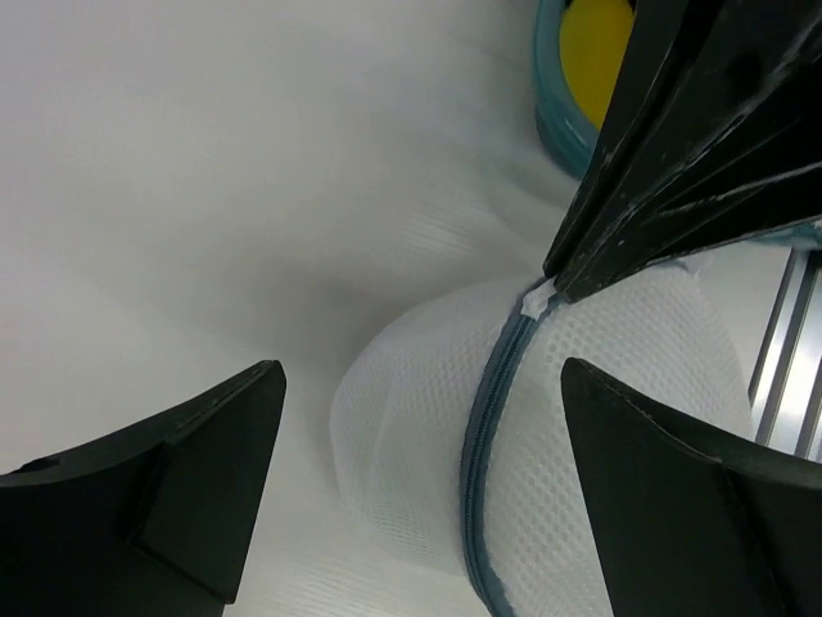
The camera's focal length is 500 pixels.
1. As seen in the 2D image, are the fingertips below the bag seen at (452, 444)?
No
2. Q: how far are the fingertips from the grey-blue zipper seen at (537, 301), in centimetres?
4.8cm
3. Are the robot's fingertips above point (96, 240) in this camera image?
No
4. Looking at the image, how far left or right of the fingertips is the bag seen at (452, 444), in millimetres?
Right by 12mm
